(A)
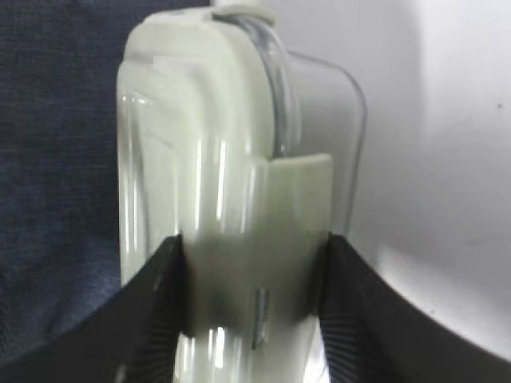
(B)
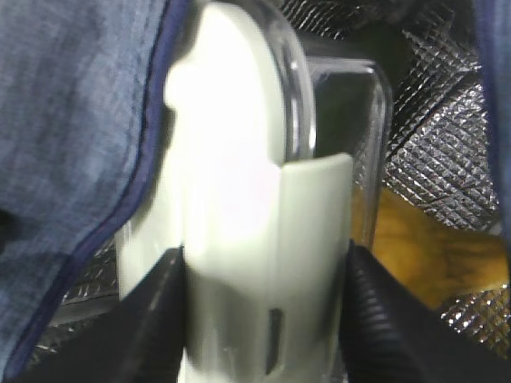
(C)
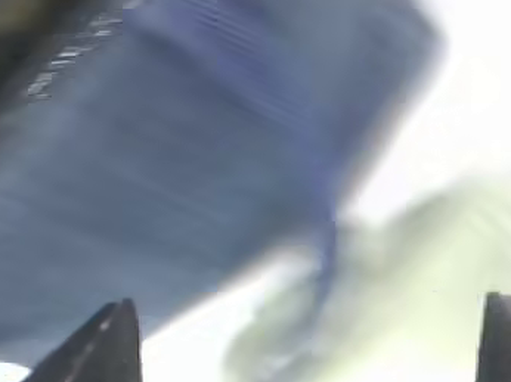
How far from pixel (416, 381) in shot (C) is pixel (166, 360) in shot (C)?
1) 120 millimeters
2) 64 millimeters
1)
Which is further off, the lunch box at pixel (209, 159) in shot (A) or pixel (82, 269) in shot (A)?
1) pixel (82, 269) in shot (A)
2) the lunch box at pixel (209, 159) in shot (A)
1)
